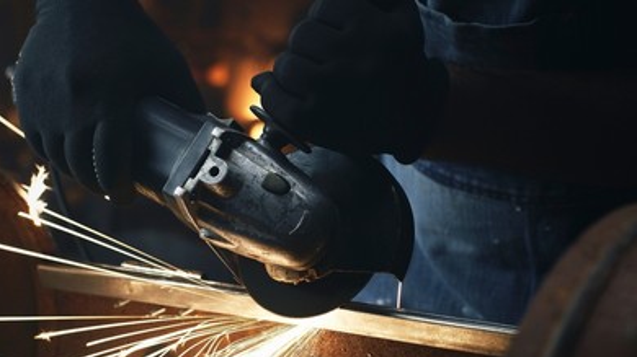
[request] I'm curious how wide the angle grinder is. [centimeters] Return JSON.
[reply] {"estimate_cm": 10.6}
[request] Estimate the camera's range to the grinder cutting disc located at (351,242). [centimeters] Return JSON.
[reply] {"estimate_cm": 103.6}
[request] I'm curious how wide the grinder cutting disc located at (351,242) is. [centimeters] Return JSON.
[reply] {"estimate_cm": 12.2}
